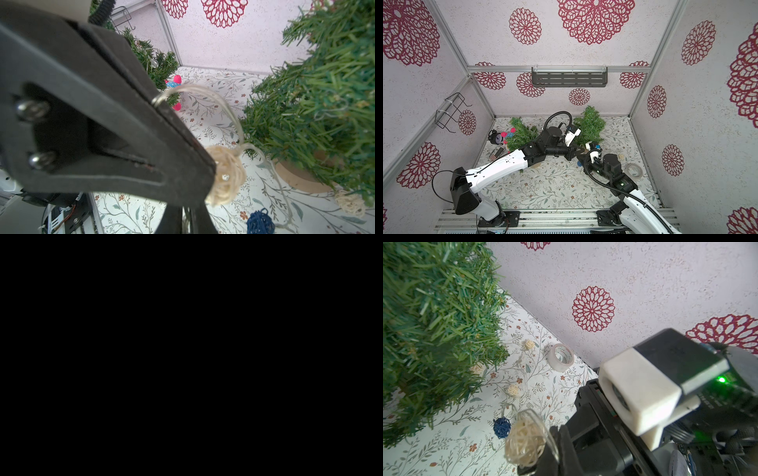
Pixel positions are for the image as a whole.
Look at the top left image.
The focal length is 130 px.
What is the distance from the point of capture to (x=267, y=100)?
0.613 feet

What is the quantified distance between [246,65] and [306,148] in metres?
0.565

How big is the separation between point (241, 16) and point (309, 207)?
0.585 meters

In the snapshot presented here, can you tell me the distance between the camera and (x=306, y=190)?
0.253 m

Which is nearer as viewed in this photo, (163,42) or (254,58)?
(254,58)

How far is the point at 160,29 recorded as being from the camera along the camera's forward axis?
0.786 meters

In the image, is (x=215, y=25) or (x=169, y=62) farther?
(x=215, y=25)

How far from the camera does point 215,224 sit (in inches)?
10.54

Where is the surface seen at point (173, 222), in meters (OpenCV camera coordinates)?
(-0.006, 0.047, 0.061)

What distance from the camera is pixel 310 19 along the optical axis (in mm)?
154

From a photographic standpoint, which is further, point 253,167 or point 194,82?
point 194,82

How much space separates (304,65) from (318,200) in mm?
244

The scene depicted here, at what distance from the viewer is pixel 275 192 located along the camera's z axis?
27.1 cm

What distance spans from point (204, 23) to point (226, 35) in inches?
5.05

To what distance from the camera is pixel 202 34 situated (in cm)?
67.7

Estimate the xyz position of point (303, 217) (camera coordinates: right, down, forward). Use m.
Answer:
(0.211, 0.172, 0.235)

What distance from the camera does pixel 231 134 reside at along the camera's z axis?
39.7 cm

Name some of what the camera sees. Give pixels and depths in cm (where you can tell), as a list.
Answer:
- string light (227, 176)
- brown pot (300, 178): 23.6 cm
